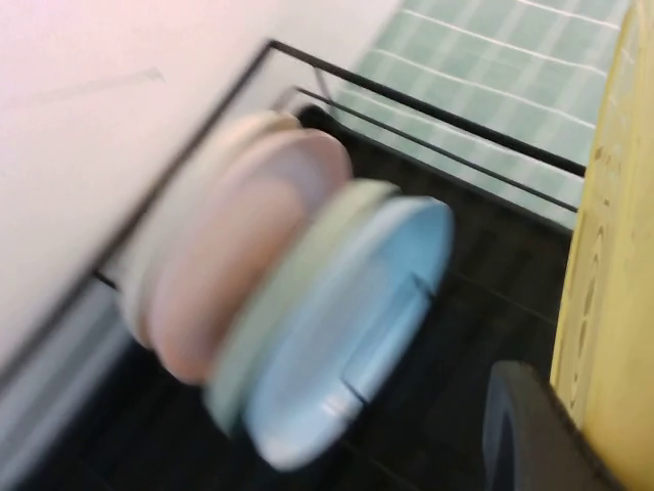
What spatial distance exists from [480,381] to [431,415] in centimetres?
4.4

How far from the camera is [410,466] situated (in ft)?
1.45

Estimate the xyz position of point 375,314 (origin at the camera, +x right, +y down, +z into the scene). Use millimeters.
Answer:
(32, 44, 428)

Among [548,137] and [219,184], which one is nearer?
[219,184]

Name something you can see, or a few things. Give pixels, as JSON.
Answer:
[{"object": "plate", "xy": [613, 277]}]

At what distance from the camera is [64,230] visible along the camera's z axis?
406mm

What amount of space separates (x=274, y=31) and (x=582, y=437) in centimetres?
45.5

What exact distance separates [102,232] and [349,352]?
19.2cm

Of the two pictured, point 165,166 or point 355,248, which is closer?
point 355,248

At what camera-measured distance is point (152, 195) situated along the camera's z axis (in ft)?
1.51

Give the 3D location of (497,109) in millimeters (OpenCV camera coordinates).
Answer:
(150, -126, 558)

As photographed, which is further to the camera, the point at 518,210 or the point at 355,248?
the point at 518,210

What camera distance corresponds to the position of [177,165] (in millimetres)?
467

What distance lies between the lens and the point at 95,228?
42.9cm

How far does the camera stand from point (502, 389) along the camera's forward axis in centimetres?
10.5

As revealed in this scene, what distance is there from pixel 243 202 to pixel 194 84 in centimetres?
11.0

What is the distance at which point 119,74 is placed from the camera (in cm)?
38.2

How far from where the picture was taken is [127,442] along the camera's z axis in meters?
0.49
